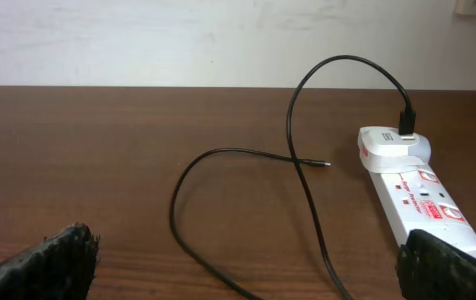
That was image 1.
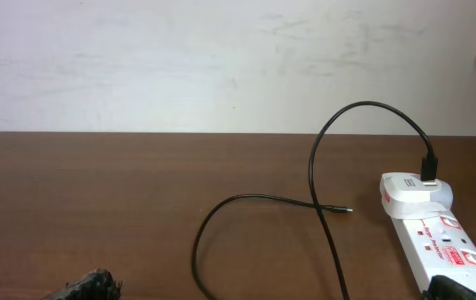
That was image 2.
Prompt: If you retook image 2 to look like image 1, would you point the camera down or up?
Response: Down

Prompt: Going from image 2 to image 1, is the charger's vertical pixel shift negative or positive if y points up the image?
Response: Positive

